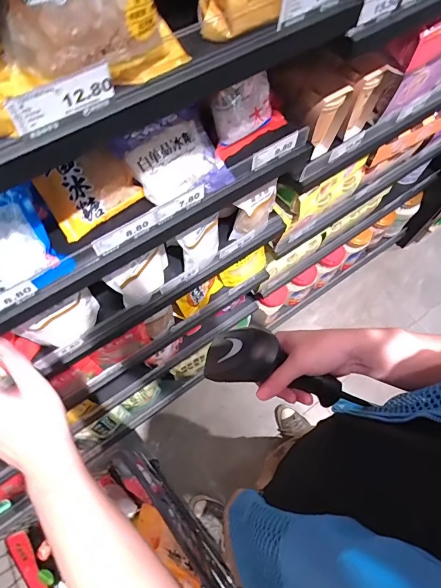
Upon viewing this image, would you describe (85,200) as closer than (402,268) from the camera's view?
Yes

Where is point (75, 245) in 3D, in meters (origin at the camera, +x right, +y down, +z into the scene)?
(-0.210, -0.070, 0.529)

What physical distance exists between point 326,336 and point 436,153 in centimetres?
101.6

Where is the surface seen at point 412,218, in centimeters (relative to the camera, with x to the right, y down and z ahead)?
(80.6, -31.6, 154.5)

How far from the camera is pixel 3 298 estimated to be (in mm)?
468

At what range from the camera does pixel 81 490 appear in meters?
0.347

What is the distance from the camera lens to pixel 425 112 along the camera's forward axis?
813 millimetres

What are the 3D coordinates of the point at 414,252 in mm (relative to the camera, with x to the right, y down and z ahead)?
(880, -189, 1661)

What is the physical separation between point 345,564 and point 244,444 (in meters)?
1.237

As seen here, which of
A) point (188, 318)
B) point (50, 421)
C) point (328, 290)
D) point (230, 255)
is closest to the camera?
point (50, 421)

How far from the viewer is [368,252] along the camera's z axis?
1.597 m

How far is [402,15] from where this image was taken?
0.502 meters

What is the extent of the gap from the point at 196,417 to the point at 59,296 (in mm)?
985

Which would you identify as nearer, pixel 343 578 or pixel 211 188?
pixel 343 578

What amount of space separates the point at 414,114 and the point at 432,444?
2.461ft

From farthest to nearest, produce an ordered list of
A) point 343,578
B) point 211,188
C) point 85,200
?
point 211,188 > point 85,200 > point 343,578

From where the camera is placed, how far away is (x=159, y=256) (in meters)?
0.702

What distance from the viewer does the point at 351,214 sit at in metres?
1.107

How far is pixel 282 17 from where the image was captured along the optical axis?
0.385 meters

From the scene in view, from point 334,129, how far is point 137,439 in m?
1.229

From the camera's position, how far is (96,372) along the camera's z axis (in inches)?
34.81

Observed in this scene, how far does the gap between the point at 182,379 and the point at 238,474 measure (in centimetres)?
42.8
